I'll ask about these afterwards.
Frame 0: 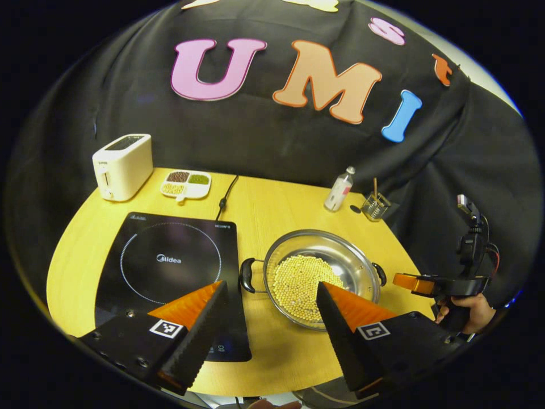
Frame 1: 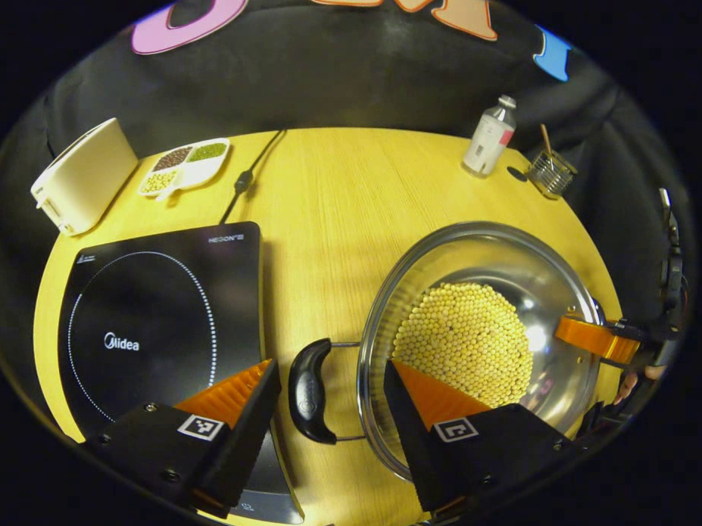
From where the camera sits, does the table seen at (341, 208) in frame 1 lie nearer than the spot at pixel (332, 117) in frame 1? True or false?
True
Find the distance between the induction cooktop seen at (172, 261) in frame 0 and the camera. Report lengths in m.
Approx. 0.268 meters
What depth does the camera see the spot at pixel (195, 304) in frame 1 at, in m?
Approx. 0.156 meters
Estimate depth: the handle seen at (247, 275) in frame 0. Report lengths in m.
Approx. 0.273 meters
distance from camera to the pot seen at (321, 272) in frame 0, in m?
Approx. 0.355 meters
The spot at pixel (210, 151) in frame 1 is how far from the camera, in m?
Approx. 0.320 meters
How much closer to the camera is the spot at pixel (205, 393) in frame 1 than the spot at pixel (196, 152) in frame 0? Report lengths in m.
0.474 meters
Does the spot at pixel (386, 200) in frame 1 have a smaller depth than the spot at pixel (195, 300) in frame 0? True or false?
False
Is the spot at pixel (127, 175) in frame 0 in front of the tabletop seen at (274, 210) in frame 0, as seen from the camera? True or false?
True
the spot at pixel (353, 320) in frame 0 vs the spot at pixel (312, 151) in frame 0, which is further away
The spot at pixel (312, 151) in frame 0
